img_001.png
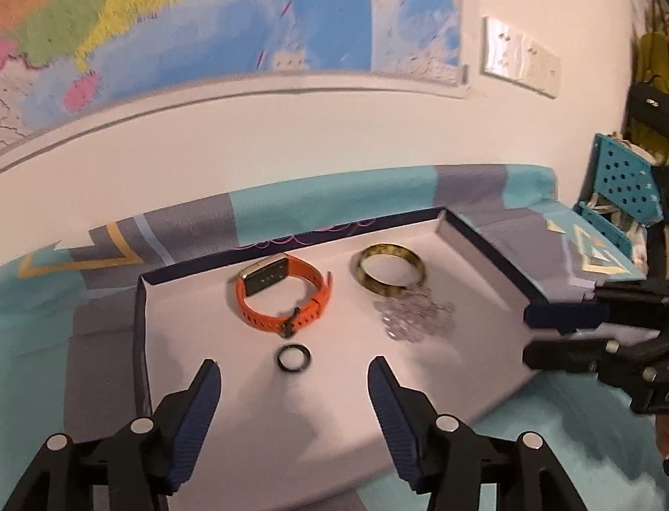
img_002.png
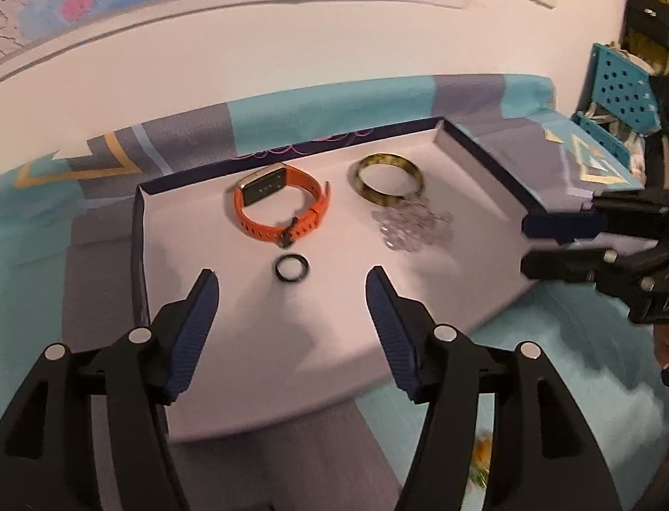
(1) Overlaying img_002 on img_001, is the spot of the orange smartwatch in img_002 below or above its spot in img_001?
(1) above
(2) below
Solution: (1)
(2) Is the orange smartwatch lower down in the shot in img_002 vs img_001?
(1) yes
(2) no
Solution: (2)
